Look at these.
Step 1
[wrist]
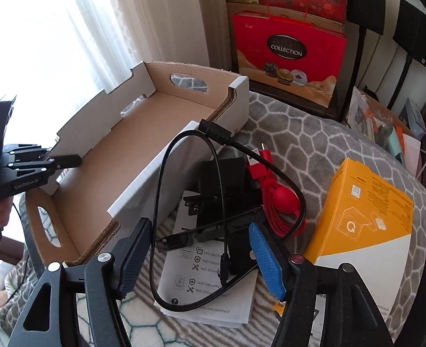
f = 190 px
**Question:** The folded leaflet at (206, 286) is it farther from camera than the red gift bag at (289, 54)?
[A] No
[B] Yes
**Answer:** A

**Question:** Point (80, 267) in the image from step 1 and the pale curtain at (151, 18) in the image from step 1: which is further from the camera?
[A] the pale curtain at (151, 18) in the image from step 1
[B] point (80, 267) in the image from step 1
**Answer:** A

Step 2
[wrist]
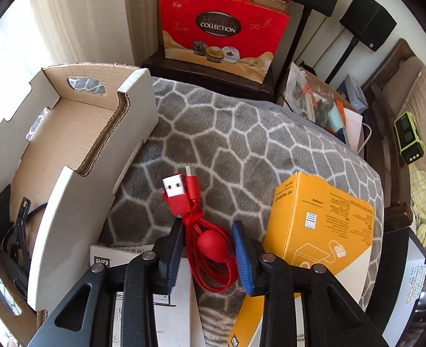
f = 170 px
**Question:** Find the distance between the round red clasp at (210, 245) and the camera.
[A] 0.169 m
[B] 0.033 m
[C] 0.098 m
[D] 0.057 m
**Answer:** C

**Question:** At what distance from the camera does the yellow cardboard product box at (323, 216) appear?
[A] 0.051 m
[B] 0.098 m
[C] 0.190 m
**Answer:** B

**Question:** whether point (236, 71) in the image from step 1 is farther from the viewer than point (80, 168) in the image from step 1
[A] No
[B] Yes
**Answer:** B

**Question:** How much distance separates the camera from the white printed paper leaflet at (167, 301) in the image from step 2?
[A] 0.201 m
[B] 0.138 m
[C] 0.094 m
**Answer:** C

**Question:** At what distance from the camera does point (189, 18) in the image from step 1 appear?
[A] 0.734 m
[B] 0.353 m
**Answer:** B

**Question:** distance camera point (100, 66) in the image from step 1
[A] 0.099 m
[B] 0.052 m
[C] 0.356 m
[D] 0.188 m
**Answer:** C

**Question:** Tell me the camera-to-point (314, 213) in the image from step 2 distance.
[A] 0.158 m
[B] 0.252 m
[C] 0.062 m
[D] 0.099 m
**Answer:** D

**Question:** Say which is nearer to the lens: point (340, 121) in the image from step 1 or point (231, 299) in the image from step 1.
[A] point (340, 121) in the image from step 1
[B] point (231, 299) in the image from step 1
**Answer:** B

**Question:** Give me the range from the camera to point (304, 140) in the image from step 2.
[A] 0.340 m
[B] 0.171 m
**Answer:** B

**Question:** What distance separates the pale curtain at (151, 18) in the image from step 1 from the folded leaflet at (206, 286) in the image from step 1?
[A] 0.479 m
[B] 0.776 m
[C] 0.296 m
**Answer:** A

